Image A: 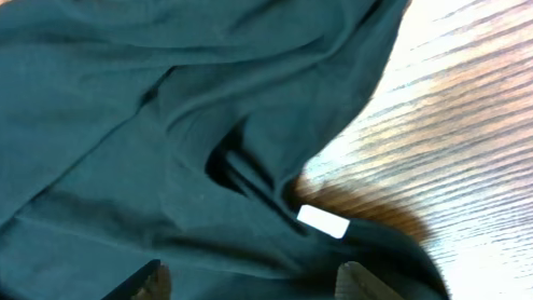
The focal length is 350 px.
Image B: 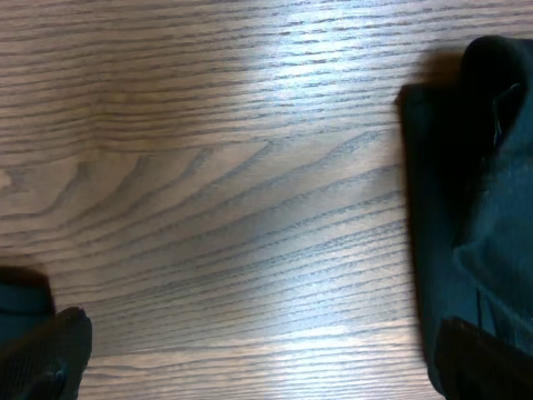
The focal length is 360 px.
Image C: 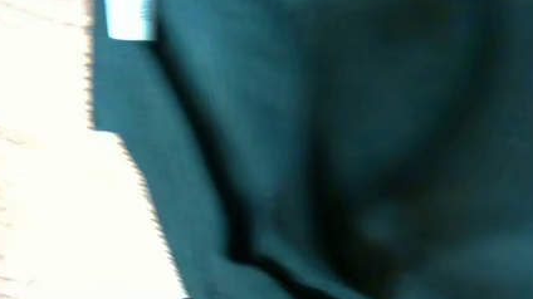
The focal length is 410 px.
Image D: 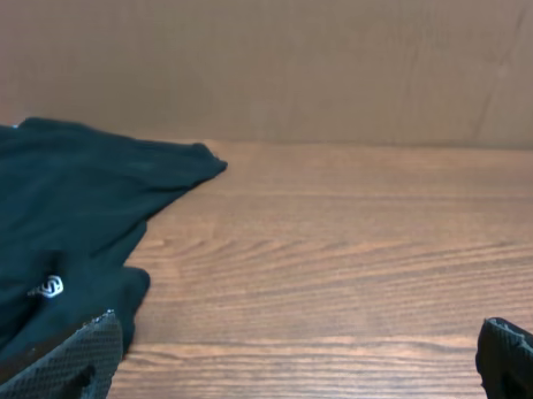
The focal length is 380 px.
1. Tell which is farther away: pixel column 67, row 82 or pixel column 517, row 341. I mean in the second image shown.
Pixel column 517, row 341.
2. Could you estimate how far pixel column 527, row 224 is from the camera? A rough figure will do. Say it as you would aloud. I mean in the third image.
One hundred thirty-one millimetres.
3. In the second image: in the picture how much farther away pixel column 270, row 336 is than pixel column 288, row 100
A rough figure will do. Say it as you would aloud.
Forty-seven millimetres.
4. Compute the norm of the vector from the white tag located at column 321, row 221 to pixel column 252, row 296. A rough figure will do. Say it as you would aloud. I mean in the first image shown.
Seventy-nine millimetres.
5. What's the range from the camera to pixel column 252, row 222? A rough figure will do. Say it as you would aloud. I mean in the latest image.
Four hundred ten millimetres.
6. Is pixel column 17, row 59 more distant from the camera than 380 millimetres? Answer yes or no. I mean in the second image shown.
No.
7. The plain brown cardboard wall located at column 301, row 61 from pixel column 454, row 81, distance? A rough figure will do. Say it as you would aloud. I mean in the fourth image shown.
Two hundred thirty-four millimetres.
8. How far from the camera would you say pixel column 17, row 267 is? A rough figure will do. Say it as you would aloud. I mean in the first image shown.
Three hundred twenty-eight millimetres.
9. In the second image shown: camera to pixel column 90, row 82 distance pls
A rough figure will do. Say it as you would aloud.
One hundred sixty-seven millimetres.
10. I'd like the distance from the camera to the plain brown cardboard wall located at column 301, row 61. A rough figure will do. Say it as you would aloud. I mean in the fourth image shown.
Five hundred nineteen millimetres.
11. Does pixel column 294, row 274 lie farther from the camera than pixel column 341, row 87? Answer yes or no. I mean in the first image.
Yes.
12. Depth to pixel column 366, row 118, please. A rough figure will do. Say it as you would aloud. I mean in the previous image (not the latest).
One hundred forty-six millimetres.
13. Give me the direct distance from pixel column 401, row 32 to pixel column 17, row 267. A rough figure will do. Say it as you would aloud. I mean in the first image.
Three hundred eighty-eight millimetres.
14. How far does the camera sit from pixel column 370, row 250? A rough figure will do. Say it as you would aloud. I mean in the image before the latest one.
One hundred fifty-three millimetres.
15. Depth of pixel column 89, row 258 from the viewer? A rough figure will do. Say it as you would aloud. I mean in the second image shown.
One hundred ninety-seven millimetres.
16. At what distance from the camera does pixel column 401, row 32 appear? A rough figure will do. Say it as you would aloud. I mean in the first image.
One hundred eighty-five millimetres.
